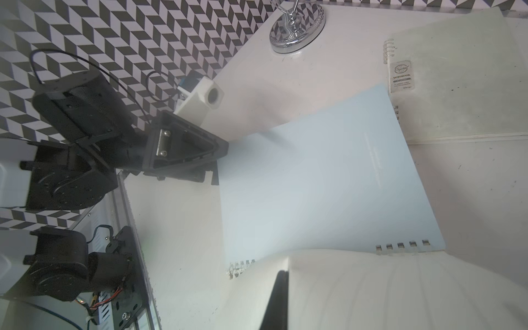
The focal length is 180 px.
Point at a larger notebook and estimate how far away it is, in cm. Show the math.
Pixel: (321, 183)
Endpoints: (219, 181), (415, 167)
Apparent size = sqrt((415 - 219)^2 + (181 - 167)^2) = 196 px
Real size ≈ 24.3 cm
Distance from the camera = focal length * real size / apparent size = 180 * 24.3 / 196 = 22.3 cm
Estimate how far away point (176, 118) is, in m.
0.215
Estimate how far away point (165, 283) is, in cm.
32.1
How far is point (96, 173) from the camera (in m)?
0.226
